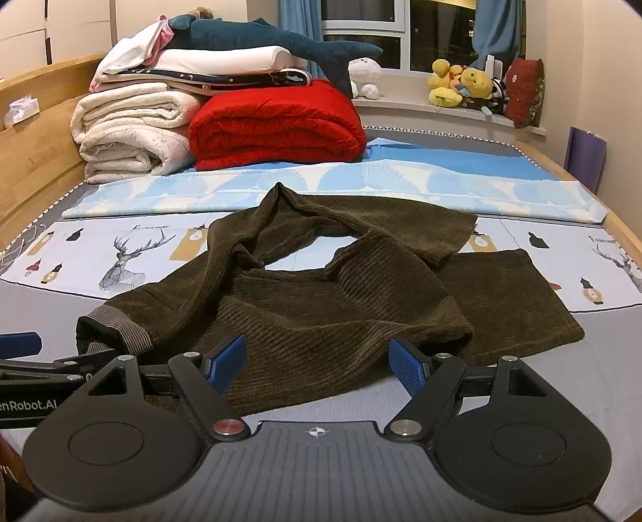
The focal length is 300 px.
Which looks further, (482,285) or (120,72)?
(120,72)

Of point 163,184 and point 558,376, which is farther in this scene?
point 163,184

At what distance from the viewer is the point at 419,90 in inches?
58.73

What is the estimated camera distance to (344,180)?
0.828m

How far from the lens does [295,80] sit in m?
0.880

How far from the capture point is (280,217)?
638 millimetres

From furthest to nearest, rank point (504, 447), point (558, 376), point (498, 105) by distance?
point (498, 105), point (558, 376), point (504, 447)

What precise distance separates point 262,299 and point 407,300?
0.655 ft

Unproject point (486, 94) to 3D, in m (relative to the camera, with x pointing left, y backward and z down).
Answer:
(-0.872, -1.172, -0.908)

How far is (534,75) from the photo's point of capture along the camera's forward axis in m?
0.940

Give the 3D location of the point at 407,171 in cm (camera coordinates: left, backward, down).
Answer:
(-28.0, -87.1, -30.9)

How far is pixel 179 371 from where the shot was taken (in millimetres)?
80

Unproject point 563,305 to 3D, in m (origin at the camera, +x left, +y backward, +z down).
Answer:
(-0.460, -0.420, 0.065)

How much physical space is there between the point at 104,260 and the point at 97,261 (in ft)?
0.084

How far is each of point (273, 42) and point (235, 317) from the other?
3.360ft

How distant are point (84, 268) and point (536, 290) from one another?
0.987m

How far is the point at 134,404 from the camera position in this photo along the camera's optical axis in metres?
0.058

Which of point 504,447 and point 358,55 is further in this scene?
point 358,55

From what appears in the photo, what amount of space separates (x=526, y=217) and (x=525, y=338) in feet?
1.491

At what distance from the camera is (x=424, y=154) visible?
101.9 cm

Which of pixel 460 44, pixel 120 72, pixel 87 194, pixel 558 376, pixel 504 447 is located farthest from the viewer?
pixel 460 44

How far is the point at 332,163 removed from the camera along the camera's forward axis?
0.913 metres

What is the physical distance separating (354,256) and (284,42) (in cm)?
93.9
